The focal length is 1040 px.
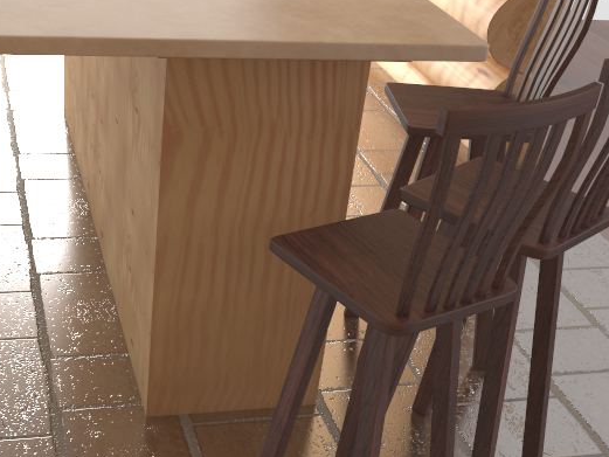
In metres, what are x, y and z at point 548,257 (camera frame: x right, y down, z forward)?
(0.57, 0.07, 2.45)

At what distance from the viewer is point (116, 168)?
3472 millimetres

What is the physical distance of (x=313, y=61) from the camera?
2690 millimetres

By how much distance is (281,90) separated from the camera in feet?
8.86

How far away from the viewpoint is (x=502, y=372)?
2657 mm

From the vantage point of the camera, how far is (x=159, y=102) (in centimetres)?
268

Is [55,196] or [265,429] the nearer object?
[265,429]

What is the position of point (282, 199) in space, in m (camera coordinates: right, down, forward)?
(-0.06, -0.08, 2.85)

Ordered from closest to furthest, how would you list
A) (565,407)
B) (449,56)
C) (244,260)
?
(449,56) < (244,260) < (565,407)

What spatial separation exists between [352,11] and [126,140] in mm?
980

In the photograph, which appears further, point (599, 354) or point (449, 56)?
point (599, 354)

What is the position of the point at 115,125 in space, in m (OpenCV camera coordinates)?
(-0.63, -0.34, 3.46)

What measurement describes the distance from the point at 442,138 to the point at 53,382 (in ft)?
4.61

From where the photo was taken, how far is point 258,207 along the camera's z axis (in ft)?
9.31

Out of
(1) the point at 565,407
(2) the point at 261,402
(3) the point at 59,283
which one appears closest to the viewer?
(2) the point at 261,402

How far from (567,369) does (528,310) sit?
15.4 inches

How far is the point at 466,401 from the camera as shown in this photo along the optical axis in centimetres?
334

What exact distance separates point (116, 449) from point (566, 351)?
168 centimetres

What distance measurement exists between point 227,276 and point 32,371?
76 centimetres

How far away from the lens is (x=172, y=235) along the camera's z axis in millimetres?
2799

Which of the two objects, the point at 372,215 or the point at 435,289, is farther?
the point at 372,215

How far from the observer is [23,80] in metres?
5.49

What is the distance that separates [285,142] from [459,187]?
47 centimetres
